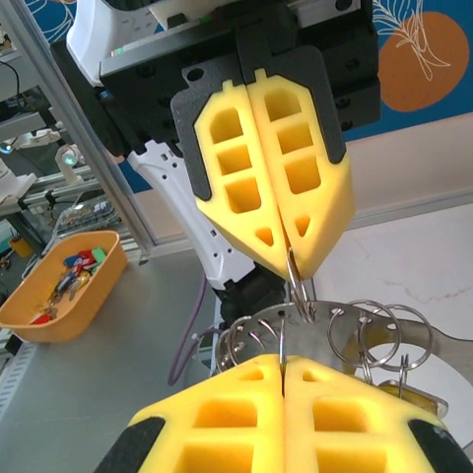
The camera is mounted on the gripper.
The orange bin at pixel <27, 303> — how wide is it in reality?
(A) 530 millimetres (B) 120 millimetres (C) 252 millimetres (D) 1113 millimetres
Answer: C
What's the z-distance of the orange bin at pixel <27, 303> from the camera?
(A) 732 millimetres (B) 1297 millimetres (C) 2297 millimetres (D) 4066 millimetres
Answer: A
